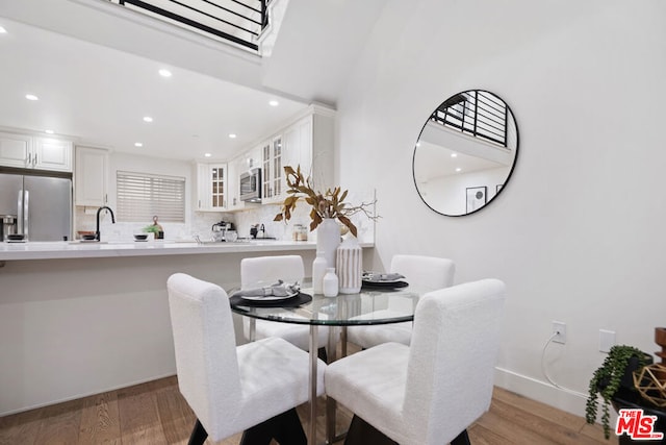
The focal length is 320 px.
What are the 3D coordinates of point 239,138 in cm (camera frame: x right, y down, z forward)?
(-130, -117, 439)

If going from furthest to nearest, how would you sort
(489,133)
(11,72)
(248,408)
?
(11,72), (489,133), (248,408)

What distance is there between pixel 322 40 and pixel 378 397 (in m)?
2.98

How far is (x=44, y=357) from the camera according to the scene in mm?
1813

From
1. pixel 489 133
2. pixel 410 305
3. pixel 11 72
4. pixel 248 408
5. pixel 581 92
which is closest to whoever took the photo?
pixel 248 408

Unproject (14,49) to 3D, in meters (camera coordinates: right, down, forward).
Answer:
(-2.32, -1.26, 2.30)

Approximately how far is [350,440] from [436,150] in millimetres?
2055

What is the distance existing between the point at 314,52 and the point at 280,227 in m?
2.36

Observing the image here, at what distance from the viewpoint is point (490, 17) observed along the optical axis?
7.21ft

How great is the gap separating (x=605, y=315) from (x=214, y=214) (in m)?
5.77

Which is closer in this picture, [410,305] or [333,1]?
[410,305]

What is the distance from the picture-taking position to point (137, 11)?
238 cm

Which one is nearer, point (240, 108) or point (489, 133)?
point (489, 133)

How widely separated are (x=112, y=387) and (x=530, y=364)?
2.64 m

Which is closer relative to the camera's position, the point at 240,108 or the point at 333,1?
the point at 333,1

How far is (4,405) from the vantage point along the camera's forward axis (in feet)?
5.64

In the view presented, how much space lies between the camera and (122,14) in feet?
7.59

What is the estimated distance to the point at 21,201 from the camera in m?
3.91

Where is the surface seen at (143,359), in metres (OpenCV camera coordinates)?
(-1.27, 0.92, 2.12)

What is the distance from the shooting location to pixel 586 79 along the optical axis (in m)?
1.76

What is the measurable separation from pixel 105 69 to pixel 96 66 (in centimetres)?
6

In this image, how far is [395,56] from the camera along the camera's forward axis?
2.88 metres

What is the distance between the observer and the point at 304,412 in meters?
1.78
